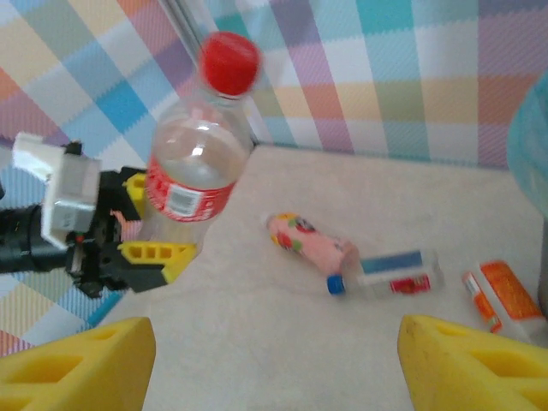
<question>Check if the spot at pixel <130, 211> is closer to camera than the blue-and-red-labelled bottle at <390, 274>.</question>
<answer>Yes</answer>
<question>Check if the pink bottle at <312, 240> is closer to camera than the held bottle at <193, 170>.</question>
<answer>No</answer>
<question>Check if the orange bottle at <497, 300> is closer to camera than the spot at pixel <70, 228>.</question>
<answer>No</answer>
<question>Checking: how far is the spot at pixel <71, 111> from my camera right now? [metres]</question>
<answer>0.666 metres</answer>
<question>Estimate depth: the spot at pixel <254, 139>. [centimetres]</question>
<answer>101.5 centimetres</answer>
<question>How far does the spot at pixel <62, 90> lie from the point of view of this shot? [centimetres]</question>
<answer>64.8 centimetres</answer>
